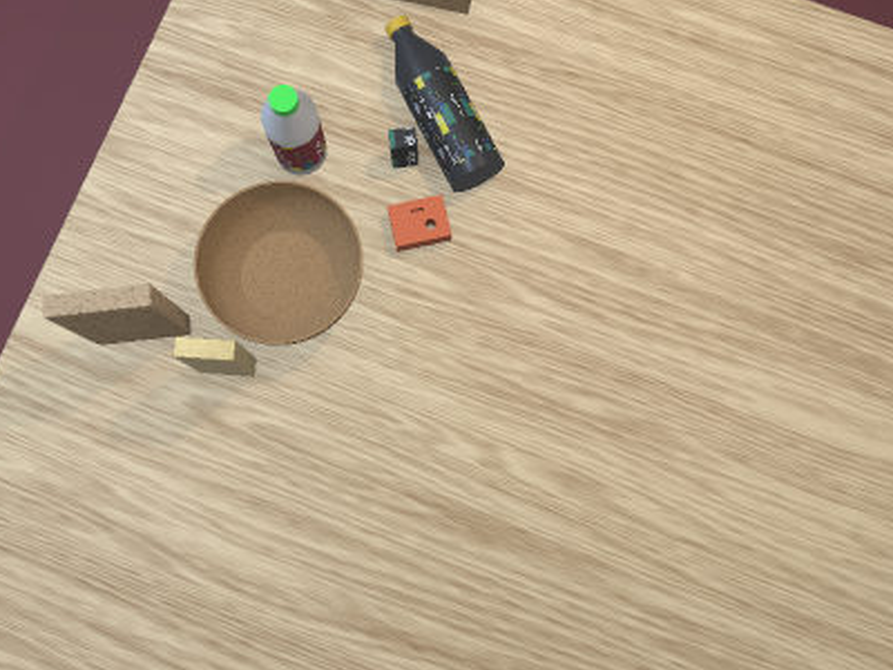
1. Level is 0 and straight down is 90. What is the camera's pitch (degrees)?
80
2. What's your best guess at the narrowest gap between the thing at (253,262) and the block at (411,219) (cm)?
4.4
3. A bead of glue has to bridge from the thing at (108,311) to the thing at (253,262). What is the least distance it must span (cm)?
2.7
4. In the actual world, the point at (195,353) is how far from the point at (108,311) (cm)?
9.2
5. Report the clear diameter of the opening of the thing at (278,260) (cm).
17.6
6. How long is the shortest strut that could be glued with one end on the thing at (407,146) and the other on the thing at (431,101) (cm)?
0.9
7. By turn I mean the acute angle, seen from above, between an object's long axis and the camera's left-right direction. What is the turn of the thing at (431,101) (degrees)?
63
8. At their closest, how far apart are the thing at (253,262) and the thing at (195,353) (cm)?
1.1
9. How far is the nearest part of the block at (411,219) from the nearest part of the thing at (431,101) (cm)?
1.2
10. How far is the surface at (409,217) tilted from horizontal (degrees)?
3
